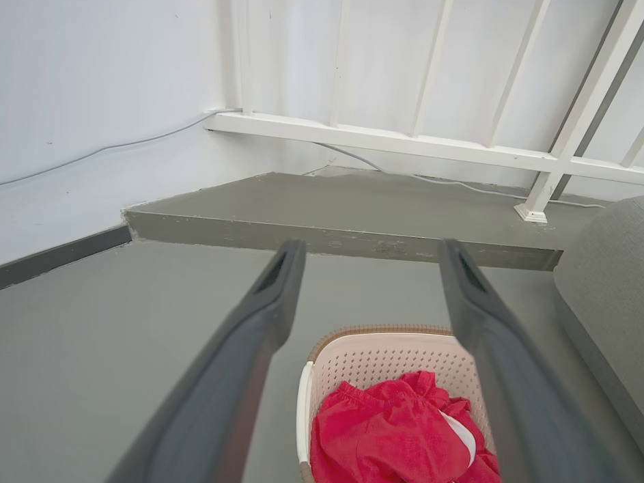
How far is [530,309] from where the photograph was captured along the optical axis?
27.34 inches

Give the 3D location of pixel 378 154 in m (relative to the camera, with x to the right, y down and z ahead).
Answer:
(0.172, -0.268, 0.992)

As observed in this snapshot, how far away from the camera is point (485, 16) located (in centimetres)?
76.3

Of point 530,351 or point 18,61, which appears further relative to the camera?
point 18,61

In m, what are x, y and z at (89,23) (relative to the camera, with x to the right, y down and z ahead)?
(-0.361, -0.338, 0.522)

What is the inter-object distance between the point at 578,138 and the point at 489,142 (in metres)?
0.221

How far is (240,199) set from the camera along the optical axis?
0.811m

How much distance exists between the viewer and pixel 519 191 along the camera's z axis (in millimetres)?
977

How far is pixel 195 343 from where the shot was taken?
0.590m

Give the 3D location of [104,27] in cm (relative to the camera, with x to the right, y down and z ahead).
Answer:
(-34.7, -34.0, 53.5)

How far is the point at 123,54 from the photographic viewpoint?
57.3 cm

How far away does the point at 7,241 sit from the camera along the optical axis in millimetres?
617

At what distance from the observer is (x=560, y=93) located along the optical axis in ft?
2.806

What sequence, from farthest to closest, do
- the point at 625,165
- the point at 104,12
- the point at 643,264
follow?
the point at 625,165, the point at 104,12, the point at 643,264

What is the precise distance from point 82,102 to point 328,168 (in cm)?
62.1

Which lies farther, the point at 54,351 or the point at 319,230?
the point at 319,230

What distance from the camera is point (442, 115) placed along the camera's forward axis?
92.1 centimetres

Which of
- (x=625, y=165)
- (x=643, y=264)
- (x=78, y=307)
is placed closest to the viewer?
(x=643, y=264)

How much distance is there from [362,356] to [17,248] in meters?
0.648

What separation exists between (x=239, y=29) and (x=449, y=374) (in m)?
0.736

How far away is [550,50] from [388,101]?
1.488 feet

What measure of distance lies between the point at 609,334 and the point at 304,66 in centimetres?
85.2

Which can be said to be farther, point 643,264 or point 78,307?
point 78,307
